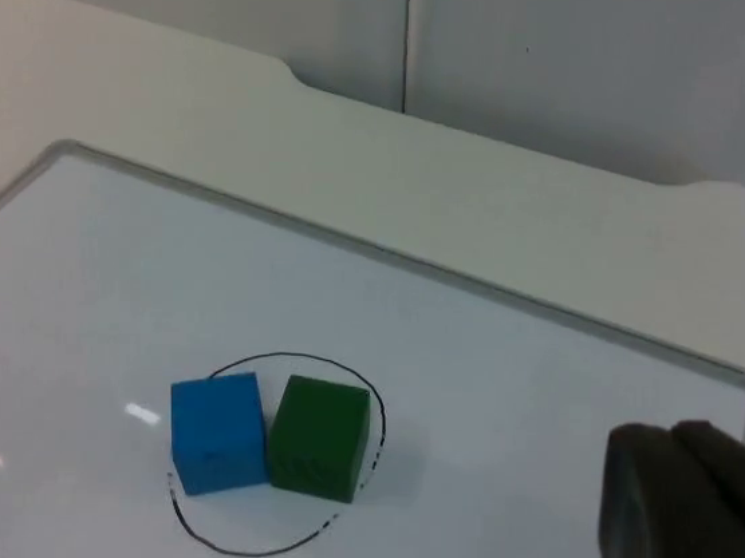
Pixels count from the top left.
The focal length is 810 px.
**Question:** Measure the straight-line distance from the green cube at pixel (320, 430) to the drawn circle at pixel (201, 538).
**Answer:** They're about 9.3 centimeters apart.

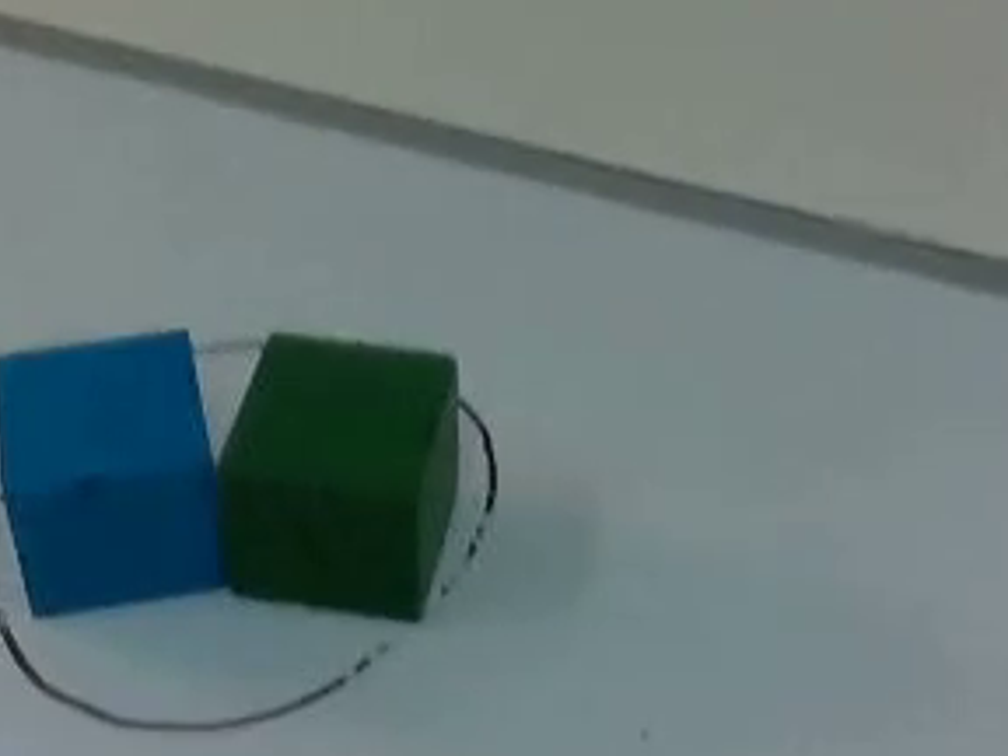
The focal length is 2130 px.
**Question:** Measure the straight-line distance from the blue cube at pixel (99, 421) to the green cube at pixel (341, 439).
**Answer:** They're about 5.8 centimeters apart.

